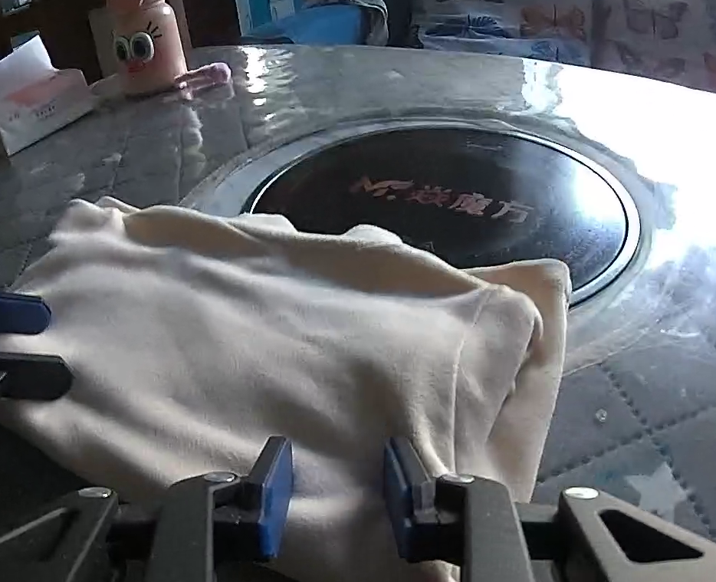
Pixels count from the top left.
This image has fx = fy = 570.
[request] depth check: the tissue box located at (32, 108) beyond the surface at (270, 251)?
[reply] yes
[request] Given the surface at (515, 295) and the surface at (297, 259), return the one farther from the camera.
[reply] surface at (297, 259)
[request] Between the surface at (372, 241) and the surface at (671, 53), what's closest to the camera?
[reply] surface at (372, 241)
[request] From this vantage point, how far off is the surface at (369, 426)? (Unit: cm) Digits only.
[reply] 16
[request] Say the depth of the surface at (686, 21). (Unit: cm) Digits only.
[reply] 133
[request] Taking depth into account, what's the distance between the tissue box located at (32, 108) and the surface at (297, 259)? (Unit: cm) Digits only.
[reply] 46
